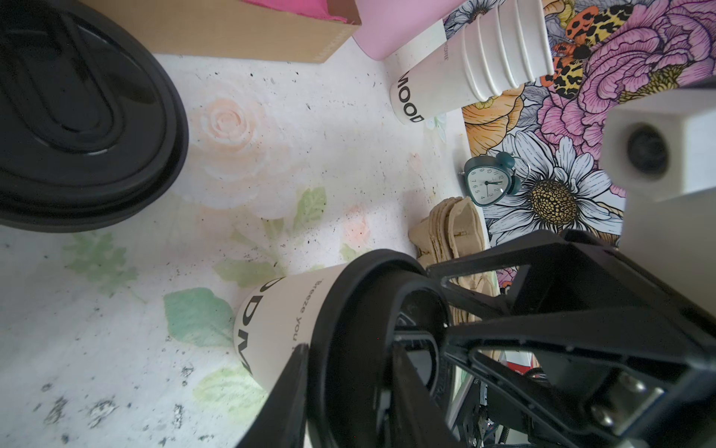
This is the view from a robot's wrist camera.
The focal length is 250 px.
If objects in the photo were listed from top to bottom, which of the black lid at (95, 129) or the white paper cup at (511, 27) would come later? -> the black lid
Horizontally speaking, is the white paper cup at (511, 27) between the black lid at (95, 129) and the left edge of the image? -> no
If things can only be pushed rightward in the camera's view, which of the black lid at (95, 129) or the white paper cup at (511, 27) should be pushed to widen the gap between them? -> the white paper cup
